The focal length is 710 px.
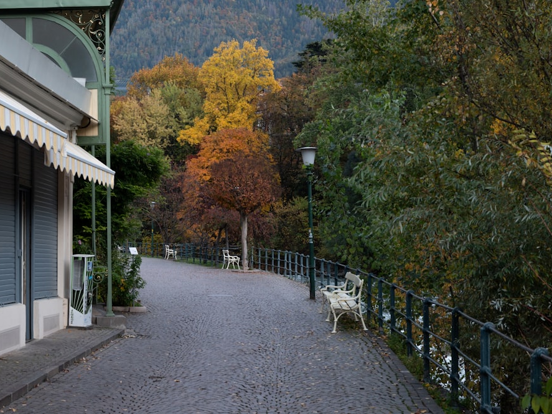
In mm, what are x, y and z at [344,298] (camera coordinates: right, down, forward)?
(1261, 1686, 13172)

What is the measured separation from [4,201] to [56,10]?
15.6 ft

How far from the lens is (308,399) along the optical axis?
7.69m

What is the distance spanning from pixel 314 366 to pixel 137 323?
18.0 feet

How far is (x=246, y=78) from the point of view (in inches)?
1917

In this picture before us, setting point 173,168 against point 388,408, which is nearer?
point 388,408

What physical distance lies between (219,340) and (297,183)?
32.5 m

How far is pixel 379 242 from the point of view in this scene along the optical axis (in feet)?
50.8

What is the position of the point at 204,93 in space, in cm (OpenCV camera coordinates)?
(-575, -914, 5716)

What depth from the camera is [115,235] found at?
16968mm

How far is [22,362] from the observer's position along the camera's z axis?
9.08 metres

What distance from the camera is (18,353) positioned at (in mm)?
9730

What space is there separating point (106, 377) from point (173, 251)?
34239 millimetres

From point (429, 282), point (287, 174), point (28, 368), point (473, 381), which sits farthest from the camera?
point (287, 174)

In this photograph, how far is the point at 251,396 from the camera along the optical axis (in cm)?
779

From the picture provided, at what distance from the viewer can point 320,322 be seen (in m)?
14.3

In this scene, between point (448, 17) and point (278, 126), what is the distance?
36243 millimetres

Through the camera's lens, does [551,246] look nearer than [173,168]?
Yes

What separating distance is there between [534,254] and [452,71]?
4.34m

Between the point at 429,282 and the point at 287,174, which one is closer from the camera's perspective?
the point at 429,282

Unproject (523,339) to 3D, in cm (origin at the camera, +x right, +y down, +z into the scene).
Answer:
(288, 154, 834)

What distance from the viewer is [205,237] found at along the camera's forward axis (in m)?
42.6

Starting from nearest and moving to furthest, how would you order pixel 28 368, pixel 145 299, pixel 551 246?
pixel 551 246
pixel 28 368
pixel 145 299
